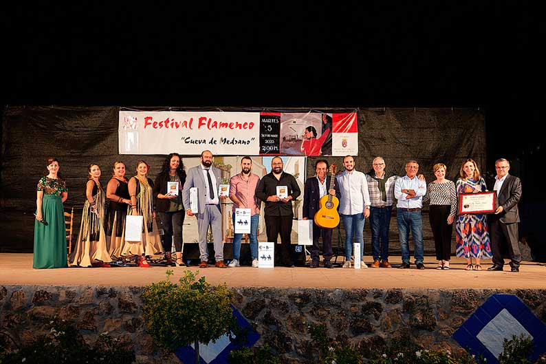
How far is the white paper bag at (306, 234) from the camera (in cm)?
765.2
